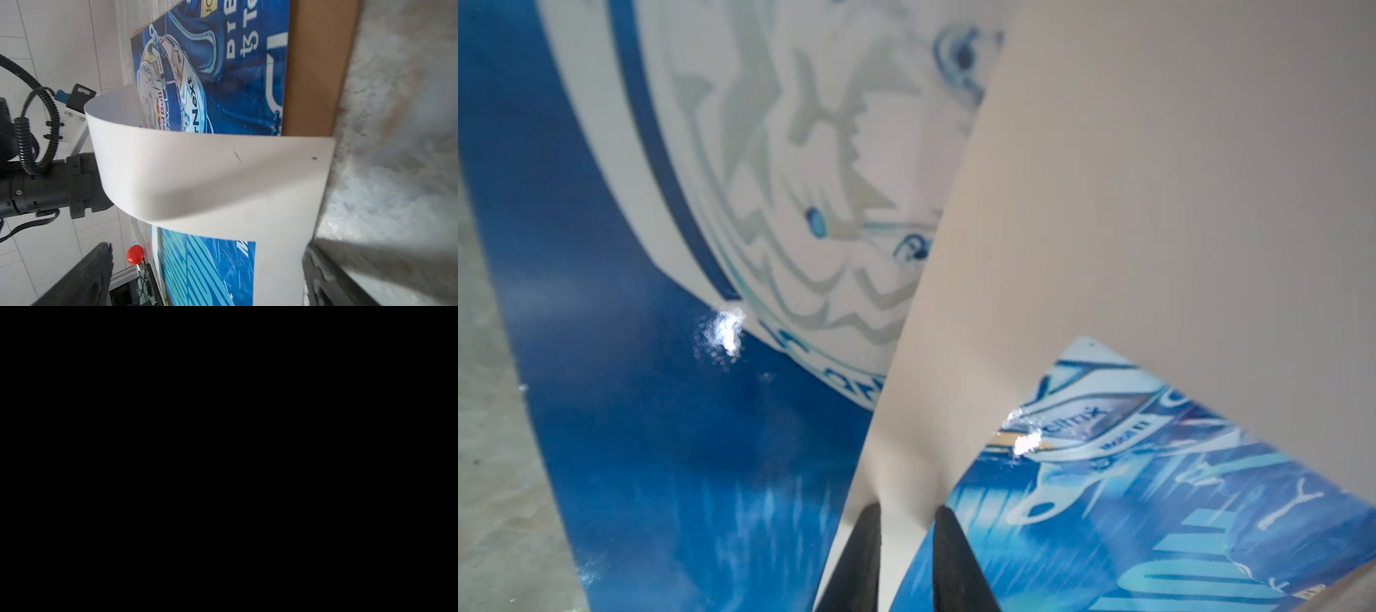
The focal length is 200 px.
Query: Along the gripper's pointing direction, how far is the fingertip plane from the brown backing board seen at column 316, row 56? (in cm) No need to be exact.
Result: 2 centimetres.
Query: Does the brown backing board seen at column 316, row 56 sit on the left-hand side of the gripper in this picture?
Result: No.
Query: In this wrist-cam shot, should you move up or down to point straight at the brown backing board seen at column 316, row 56?
Result: Up.
